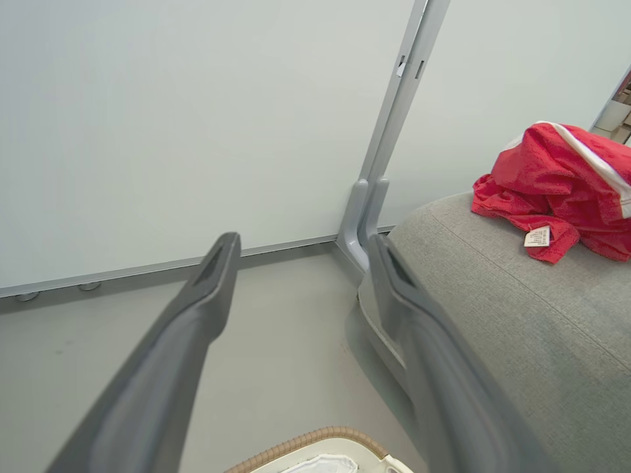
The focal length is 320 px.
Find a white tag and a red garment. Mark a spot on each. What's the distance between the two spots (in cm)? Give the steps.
White tag: at (538, 237), depth ~ 38.4 cm
Red garment: at (573, 182), depth ~ 37.0 cm
Gap across the image ~ 7.3 cm
Depth gap = 38.4 - 37.0 = 1.4 cm
Straight-line distance = sqrt(gap across the image**2 + depth gap**2) = sqrt(7.3**2 + 1.4**2) = 7.4 cm
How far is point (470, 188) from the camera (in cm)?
100.2
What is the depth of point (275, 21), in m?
0.47
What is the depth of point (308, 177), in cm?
68.0
